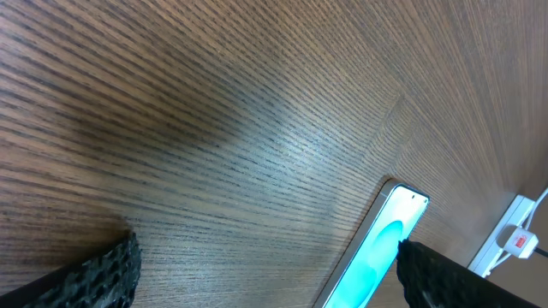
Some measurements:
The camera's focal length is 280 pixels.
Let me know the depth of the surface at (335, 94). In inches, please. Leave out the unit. 4.9
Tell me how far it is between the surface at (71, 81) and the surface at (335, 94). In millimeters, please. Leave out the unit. 97
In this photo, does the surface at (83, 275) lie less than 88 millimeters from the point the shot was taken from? yes
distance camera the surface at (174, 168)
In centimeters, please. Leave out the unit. 9.5
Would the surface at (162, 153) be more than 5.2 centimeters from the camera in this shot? yes
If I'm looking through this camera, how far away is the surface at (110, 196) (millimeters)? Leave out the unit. 86
